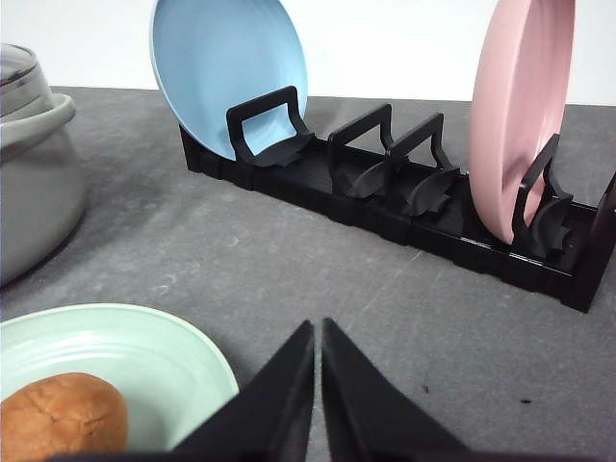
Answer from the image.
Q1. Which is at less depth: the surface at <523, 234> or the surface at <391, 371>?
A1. The surface at <391, 371> is nearer.

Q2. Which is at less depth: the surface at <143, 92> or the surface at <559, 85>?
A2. The surface at <559, 85> is nearer.

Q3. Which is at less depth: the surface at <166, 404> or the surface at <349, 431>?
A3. The surface at <349, 431> is nearer.

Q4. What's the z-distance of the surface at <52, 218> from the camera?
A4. It's 32.6 cm away.

